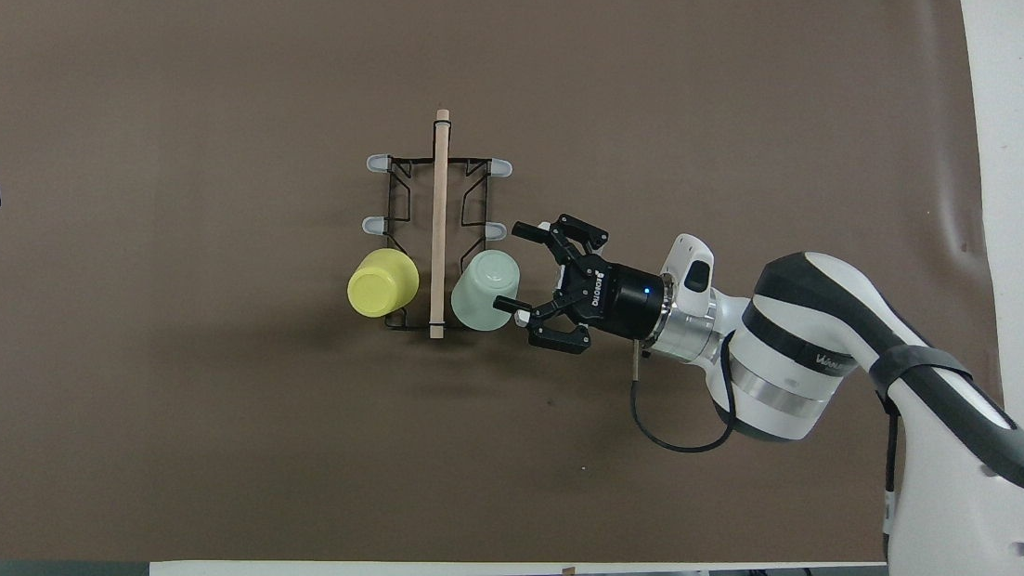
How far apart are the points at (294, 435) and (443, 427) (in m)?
0.194
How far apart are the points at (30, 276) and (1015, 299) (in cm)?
131.4
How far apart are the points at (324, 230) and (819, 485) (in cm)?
72.3
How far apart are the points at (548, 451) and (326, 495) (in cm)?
29.2
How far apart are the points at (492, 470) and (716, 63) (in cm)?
63.3
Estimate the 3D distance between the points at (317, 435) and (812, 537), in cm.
65.0
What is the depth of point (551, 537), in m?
0.814
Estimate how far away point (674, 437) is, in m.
0.833
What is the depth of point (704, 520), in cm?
81.5
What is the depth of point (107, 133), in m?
0.876
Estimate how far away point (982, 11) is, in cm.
89.4
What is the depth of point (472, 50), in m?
0.886
